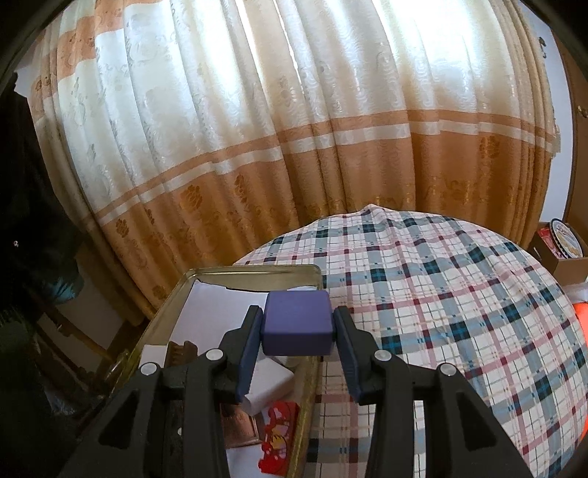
1. Distance from camera: which is greater, the point at (421, 89) or the point at (115, 273)? Reply in plain English.
I'd go with the point at (115, 273).
2. What's the depth to the point at (297, 245)? Round it. Reply in plain English.
That's 38 cm.
3. How far apart, point to point, are the point at (373, 202) and the point at (115, 273)? Round it. Reply in plain English.
Close to 114 cm.
4. Between the point at (407, 138) and the point at (373, 202), which is further from where the shot was taken? Reply in plain English.
Farther: the point at (373, 202)
5. what is distance of the point at (326, 224) to the camera
Round it. Reply in plain English.
It's 41 cm away.
6. From where this photo was taken, how far away is the point at (356, 416)? Round it. Reply in plain English.
Depth: 16 cm.
7. How far off is the point at (407, 138) from the point at (297, 245)? Round it. Reply in plain English.
Just about 35 cm.
